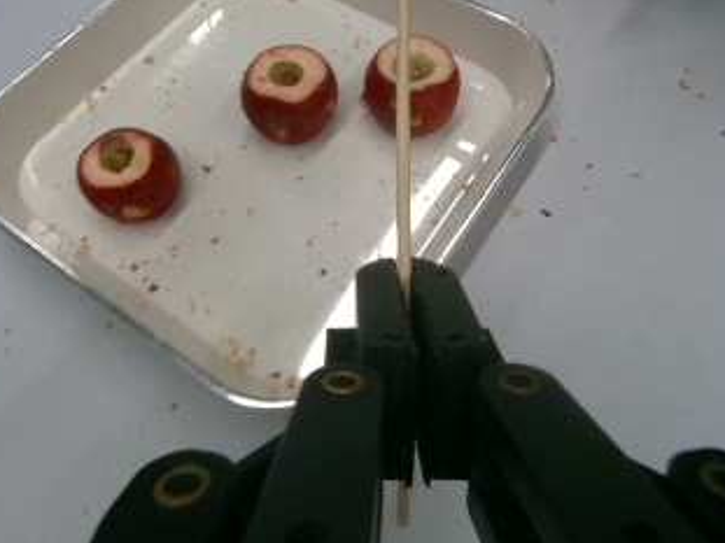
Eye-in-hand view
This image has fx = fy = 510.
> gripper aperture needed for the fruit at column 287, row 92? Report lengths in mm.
30
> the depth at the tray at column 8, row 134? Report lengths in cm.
16.6
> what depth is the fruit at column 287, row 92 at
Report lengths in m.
0.155
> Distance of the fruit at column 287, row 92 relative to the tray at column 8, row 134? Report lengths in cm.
9.6
